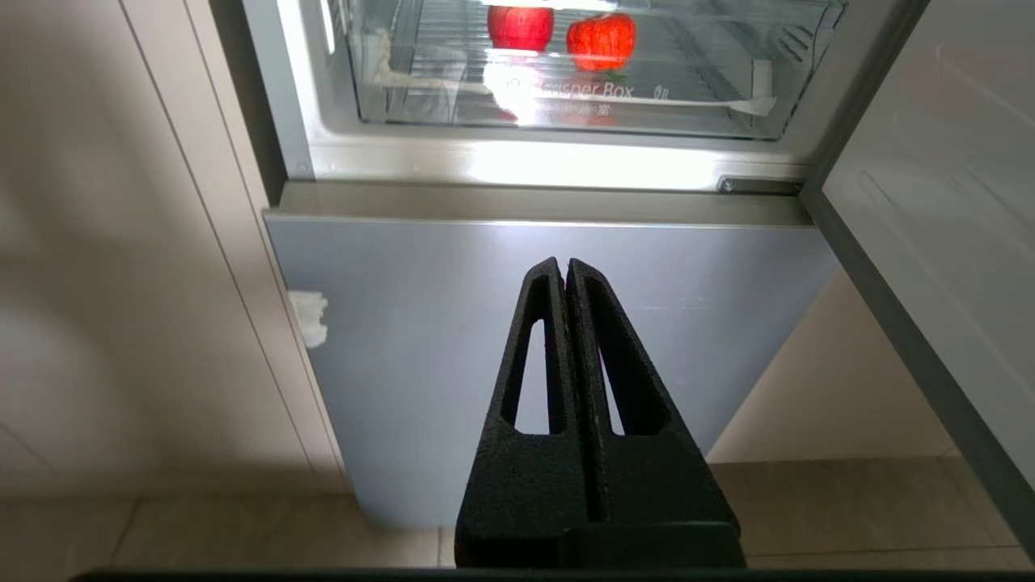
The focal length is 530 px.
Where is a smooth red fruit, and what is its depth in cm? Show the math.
Location: (520, 26)
Edges: (489, 27), (552, 30)
Span in pixels = √((552 - 489)² + (30 - 27)²) = 63 px
Actual span ≈ 7.0 cm
Depth = focal length × actual span / span in pixels = 530 × 7.0 / 63 = 58.9 cm
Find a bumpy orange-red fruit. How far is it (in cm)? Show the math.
Location: (600, 40)
Edges: (567, 42), (635, 42)
Span in pixels = 635 - 567 = 68 px
Actual span ≈ 7.5 cm
Depth = focal length × actual span / span in pixels = 530 × 7.5 / 68 = 58.5 cm
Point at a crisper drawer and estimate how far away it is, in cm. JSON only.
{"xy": [582, 101], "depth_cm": 55.6}
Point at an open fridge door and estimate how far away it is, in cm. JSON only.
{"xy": [930, 242], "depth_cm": 41.0}
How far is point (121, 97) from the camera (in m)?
0.485
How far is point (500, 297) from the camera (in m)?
0.590
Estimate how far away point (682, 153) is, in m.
0.553
